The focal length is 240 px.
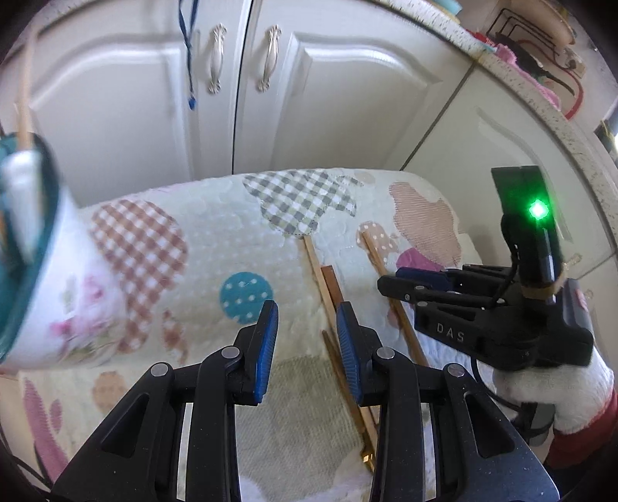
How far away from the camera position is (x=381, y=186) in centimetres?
28.0

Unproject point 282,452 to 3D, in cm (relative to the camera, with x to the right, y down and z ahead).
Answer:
(-1.7, 14.5, 12.7)

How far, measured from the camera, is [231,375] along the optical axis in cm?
7.1

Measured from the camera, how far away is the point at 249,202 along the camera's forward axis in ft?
0.719

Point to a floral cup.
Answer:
[65, 293]

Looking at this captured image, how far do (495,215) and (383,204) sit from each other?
0.314 meters

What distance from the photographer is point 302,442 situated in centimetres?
13.4

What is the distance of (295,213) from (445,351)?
0.207 m

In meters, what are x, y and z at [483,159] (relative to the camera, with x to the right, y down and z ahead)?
(0.369, -0.194, 0.365)

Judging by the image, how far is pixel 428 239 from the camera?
0.859ft

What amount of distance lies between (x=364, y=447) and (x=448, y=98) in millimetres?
621

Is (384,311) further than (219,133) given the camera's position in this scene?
No

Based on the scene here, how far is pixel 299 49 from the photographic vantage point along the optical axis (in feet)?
0.811

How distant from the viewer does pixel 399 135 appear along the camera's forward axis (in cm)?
47.6

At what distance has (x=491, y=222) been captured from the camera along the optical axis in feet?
1.248

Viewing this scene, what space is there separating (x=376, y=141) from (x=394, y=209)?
0.292m

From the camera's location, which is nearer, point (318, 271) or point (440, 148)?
point (318, 271)

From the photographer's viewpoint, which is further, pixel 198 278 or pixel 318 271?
pixel 318 271
